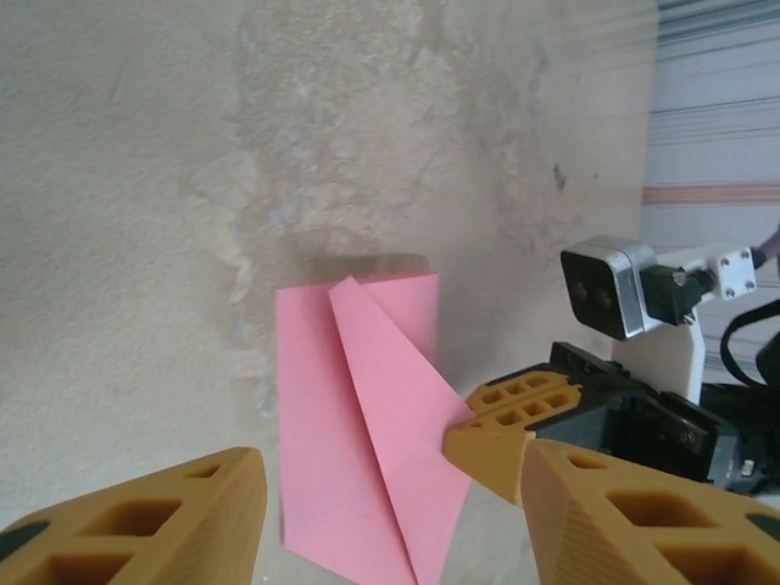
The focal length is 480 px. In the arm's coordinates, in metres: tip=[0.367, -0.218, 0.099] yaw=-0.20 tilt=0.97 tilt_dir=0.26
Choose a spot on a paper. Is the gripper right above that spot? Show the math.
Paper: at (372, 492)
Where the gripper would land: (173, 387)
Gap right in the picture ≈ 0.098 m
Gap up in the picture ≈ -0.074 m
Picture right, in the arm's axes = (cos(yaw), sin(yaw)) = (cos(-0.20), sin(-0.20)) = (0.980, -0.199)
Picture up, in the arm's axes = (-sin(yaw), cos(yaw)) = (0.199, 0.980)
Move = gap right * picture right + gap up * picture up = 0.098 * (0.980, -0.199) + (-0.074) * (0.199, 0.980) = (0.081, -0.092) m
Goal = tip + move = (0.367, -0.218) + (0.081, -0.092) = (0.448, -0.310) m
Distance to move = sqrt(0.081^2 + (-0.092)^2) = 0.123 m
Lined up (within 0.02 m)? 0.123 >= 0.02, so no
